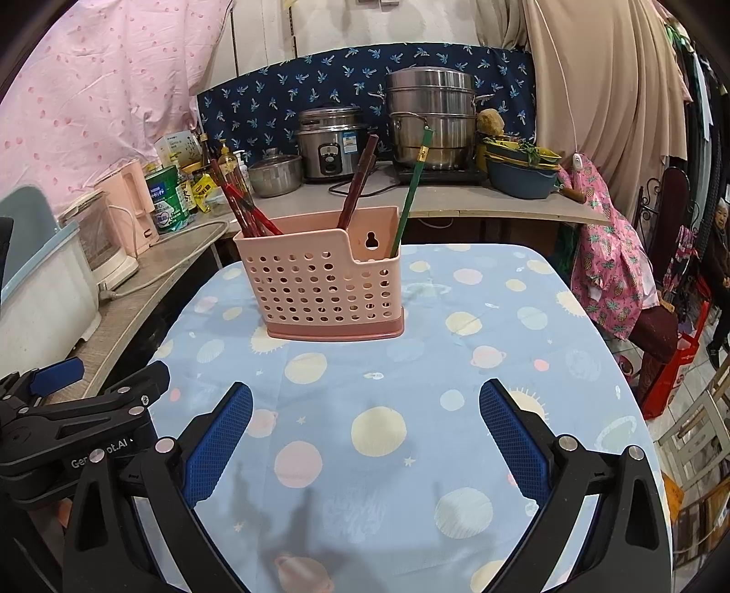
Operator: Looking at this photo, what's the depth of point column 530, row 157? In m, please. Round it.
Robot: approximately 0.56 metres
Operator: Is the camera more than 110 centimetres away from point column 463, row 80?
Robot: nope
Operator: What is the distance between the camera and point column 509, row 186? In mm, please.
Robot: approximately 672 millimetres
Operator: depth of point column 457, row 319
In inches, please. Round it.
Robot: approximately 14 inches
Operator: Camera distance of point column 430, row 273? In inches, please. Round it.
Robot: approximately 18 inches
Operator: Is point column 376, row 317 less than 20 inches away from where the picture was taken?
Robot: yep
